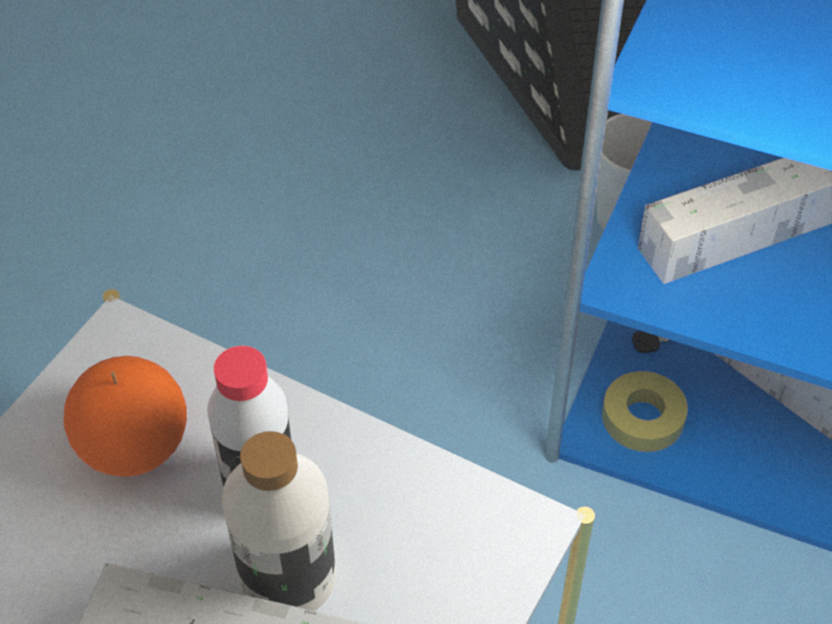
From the lens, the bottle located at 280,524 is about 743 millimetres away.
The surface at 604,608 has a depth from the camera of 1048 millimetres.
In this image, the depth of the surface at 566,446 is roughly 1130 millimetres.
